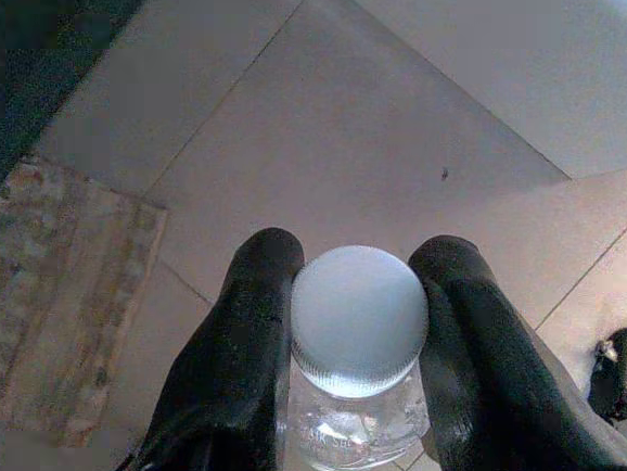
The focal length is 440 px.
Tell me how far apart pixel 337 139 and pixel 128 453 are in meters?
0.610

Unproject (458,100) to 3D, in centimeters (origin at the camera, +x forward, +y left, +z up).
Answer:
(66.5, -21.9, 20.4)

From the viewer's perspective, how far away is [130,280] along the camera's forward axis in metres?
0.723

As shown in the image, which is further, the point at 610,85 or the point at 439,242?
the point at 610,85

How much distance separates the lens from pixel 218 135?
713 mm

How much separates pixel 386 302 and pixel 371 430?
4.8cm

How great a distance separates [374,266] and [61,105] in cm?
80.8

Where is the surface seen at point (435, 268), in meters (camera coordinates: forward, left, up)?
(0.090, -0.025, -0.007)

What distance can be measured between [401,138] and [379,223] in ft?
0.439

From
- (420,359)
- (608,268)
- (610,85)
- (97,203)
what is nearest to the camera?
(420,359)

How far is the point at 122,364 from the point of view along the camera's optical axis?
72.5cm

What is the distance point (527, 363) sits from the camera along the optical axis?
6.2 cm

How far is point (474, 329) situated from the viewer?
2.70 inches

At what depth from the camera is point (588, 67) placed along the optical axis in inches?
17.86

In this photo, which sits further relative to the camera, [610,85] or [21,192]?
[21,192]

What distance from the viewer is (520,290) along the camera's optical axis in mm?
649

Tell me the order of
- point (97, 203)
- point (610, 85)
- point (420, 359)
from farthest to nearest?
point (97, 203)
point (610, 85)
point (420, 359)

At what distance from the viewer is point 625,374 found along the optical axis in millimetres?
605

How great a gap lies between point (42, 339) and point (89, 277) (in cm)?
13.1

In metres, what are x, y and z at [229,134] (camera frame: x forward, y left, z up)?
(0.711, 0.134, 0.162)

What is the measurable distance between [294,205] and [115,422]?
462mm

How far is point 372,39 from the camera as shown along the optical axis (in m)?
0.682

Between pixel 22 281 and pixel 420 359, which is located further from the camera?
pixel 22 281
